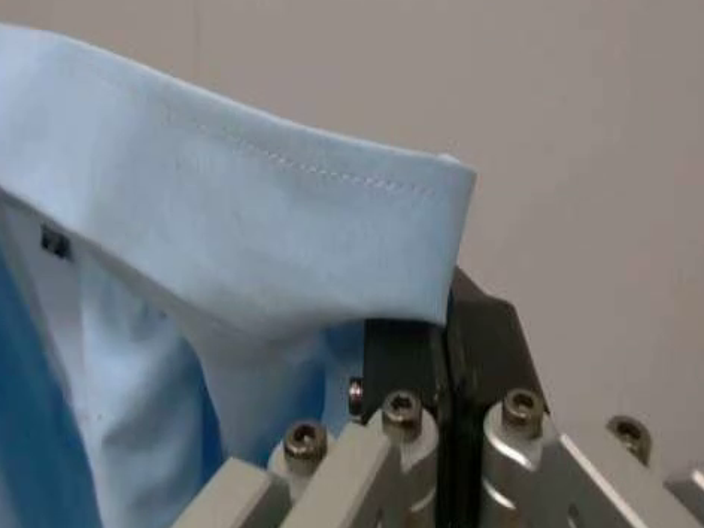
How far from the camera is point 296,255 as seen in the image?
0.394ft

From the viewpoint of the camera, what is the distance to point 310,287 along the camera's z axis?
0.393ft

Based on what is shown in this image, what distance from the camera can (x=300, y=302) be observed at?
121 millimetres

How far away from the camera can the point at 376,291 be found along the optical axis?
11.4cm

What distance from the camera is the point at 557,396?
527 millimetres
